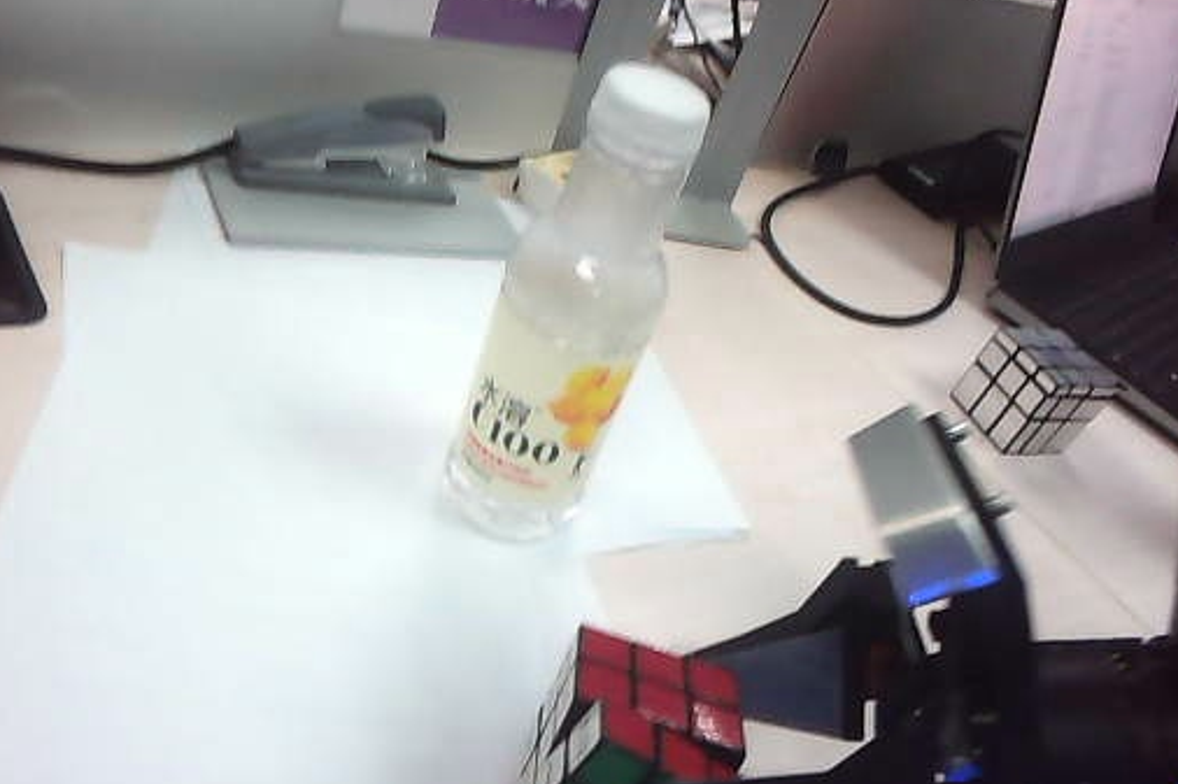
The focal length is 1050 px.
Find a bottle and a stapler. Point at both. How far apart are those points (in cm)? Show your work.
Bottle: at (578, 305), depth ≈ 39.3 cm
Stapler: at (352, 150), depth ≈ 62.2 cm
Difference in the image plane ≈ 17.7 cm
Depth difference = 62.2 - 39.3 = 22.9 cm
Distance = sqrt(difference in the image plane^2 + depth difference^2) = sqrt(17.7^2 + 22.9^2) = 28.9 cm
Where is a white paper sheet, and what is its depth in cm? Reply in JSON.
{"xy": [233, 643], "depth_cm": 38.4}
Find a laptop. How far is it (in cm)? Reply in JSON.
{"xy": [1090, 266], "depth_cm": 90.4}
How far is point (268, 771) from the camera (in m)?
0.352
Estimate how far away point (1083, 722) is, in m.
0.295
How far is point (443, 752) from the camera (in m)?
0.379
